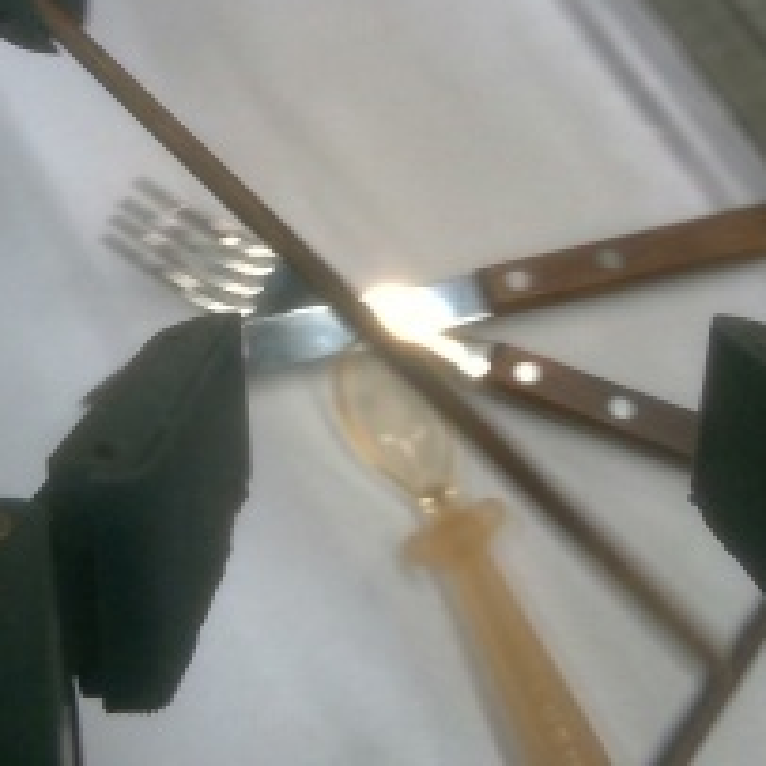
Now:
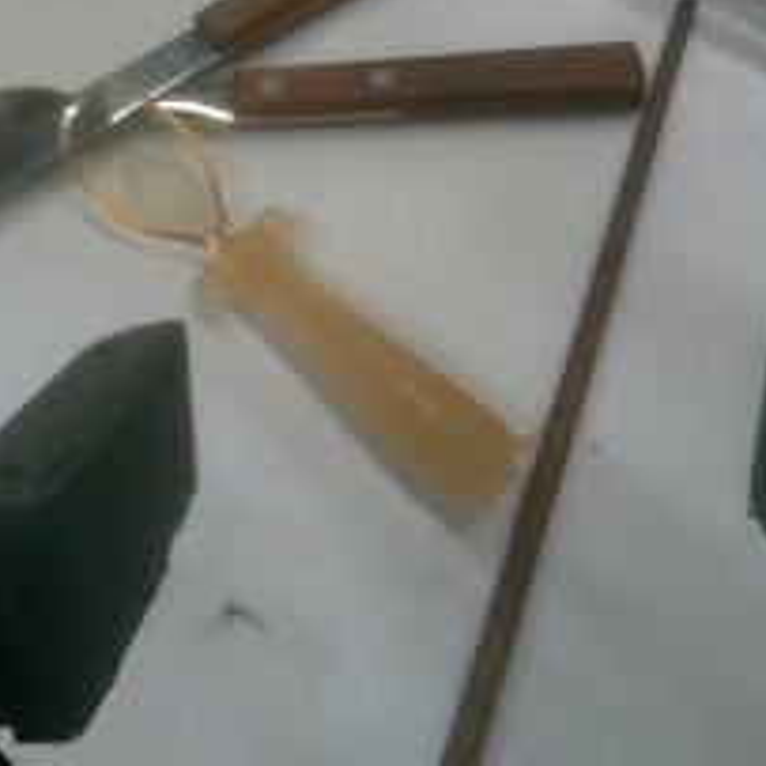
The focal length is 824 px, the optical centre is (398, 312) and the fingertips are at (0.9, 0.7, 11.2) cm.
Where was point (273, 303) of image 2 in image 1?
[463, 577]
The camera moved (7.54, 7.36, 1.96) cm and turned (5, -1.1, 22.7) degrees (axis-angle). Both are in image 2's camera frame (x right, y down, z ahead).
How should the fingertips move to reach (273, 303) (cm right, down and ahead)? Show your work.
Match in image 1: (463, 577)
Lens distortion: small
Without the rotation = (463, 577) rotated by (-5, 1.1, -22.7) degrees = (596, 607)
Disparity in x = 596 − 273 = 323 px
Pixels from centre = 596 − 398 = 198 px
Depth = (focal length × move right − pixels from centre × move ahead) / disparity = (824 × 7.54 − 198 × 1.96) / 323 = (6212.96 − 388.08) / 323 = 5824.88 / 323 = 18.0 cm
Right of the camera = (x − centre x) × depth / focal length = (273 − 398) × 18.0 / 824 = -2.7 cm
Down from the camera = (y − centre y) × depth / focal length = (303 − 312) × 18.0 / 824 = -0.2 cm
From the fingertips = (right, down, depth) − fingertips = (-2.7, -0.2, 18.0) − (0.9, 0.7, 11.2) = (-3.6, -0.9, 6.8) cm
Between the fingers? no
